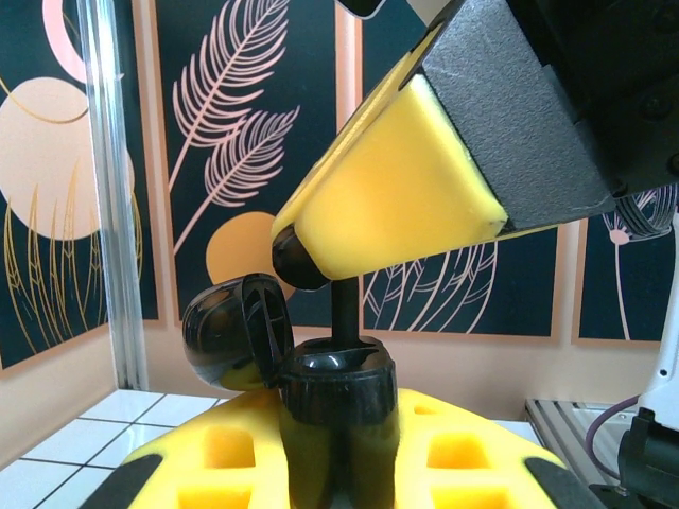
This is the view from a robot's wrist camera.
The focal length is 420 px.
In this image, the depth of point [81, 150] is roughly 0.699 m.
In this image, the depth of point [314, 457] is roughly 0.066 m.
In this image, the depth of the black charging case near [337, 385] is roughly 0.064 m.
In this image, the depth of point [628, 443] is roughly 0.361 m.
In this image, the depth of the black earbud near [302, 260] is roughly 0.086 m.
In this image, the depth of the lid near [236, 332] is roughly 0.073 m.
